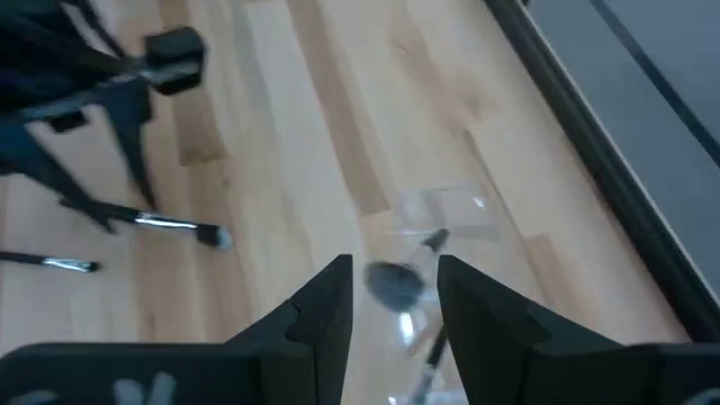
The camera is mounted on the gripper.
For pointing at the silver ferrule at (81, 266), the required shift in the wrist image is down.
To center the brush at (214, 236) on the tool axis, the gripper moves 0.126 m to the left and 0.069 m down.
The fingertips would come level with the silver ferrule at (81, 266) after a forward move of 0.139 m.
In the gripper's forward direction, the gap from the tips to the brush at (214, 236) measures 0.163 m.
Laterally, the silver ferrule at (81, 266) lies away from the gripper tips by 0.218 m to the left.
